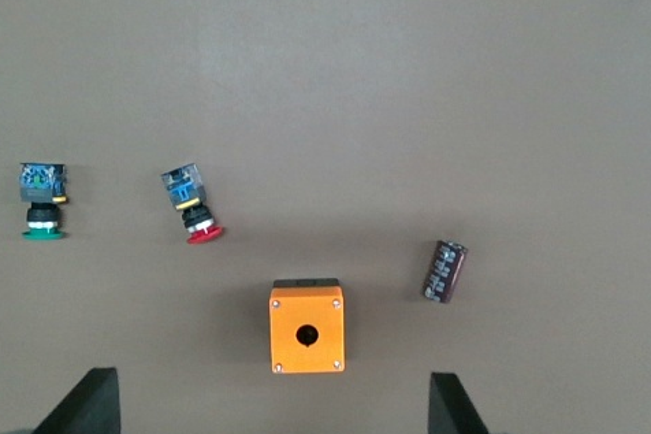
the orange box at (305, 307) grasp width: 7.1 cm
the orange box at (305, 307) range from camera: 51.6 cm
